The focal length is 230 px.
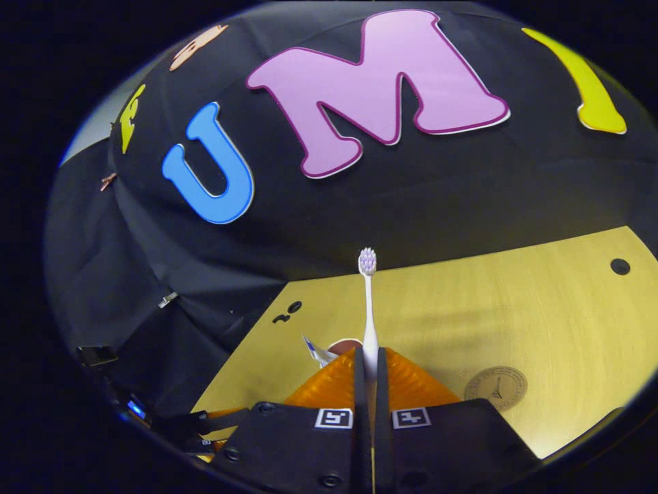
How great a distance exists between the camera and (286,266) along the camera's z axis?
0.655 metres

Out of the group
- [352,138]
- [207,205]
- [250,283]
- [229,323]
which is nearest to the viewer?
[352,138]

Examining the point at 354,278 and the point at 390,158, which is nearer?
the point at 390,158

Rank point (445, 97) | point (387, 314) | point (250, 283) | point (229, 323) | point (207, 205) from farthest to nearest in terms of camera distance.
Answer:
1. point (229, 323)
2. point (250, 283)
3. point (207, 205)
4. point (387, 314)
5. point (445, 97)

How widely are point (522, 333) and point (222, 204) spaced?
67.9 cm

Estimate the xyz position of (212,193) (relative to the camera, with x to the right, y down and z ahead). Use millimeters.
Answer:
(-286, -145, 467)

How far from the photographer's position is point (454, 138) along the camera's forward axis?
25.8cm

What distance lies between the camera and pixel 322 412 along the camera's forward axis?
6.0 cm

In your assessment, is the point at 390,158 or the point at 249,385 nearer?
the point at 390,158

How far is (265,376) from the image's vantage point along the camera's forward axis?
16.31 inches

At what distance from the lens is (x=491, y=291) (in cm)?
32.9

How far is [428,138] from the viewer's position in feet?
0.902

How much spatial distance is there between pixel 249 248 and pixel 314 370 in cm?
40.2

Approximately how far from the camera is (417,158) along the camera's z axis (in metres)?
0.307

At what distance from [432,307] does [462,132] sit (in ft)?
1.202

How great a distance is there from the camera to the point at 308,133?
1.051 feet

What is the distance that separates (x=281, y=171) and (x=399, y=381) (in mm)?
408

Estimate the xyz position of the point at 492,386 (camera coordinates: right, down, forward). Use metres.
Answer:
(0.219, 0.225, 0.182)

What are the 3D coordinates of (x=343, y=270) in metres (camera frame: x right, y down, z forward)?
(0.038, 0.075, 0.609)

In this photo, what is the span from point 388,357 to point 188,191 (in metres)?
0.600

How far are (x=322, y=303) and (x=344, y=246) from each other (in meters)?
0.189

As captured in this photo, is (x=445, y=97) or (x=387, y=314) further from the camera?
(x=387, y=314)

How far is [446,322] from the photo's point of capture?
1.109 feet
